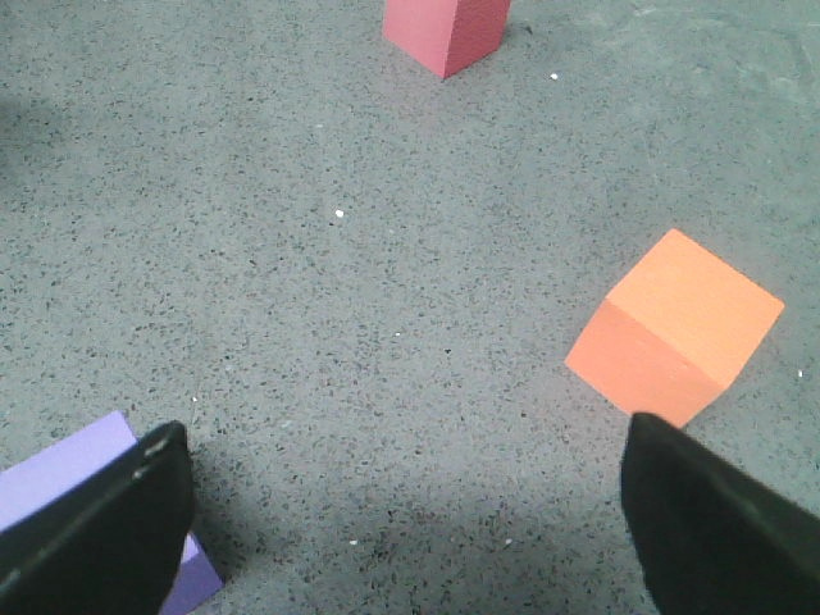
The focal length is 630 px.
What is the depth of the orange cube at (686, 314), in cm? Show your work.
True size ≈ 8.3 cm
Edges: (621, 408), (723, 262)
Size in the image = √((723 − 621)² + (408 − 262)²) = 178 px
Depth = focal length × true size ÷ size in the image = 630 × 8.3 ÷ 178 = 29.4 cm
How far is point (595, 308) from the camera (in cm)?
34.7
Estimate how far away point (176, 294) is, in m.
0.320
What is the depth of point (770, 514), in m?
0.081
